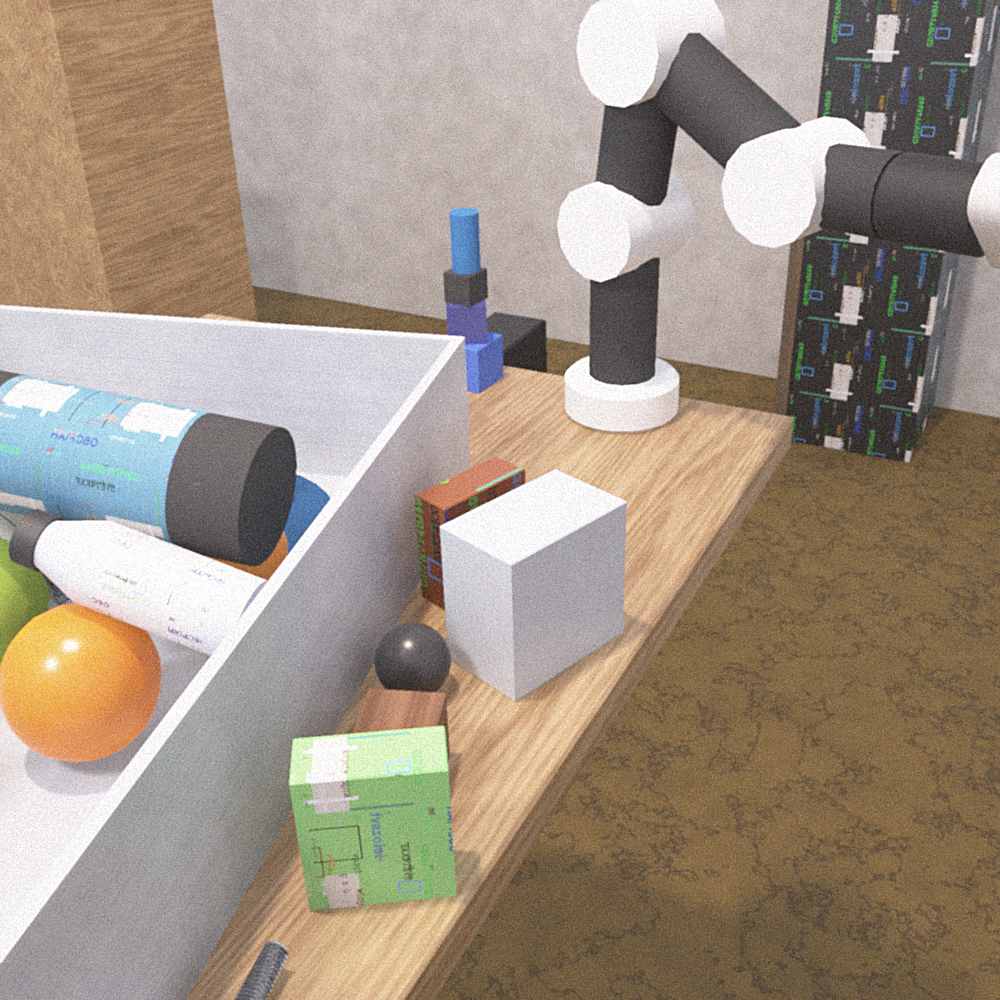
| estimated depth of the box near column 534, row 581 | 613 mm |
| the cube near column 467, row 322 vs the bottle near column 136, row 577 farther | The cube |
| the box near column 534, row 581 width (real) | 107 mm |
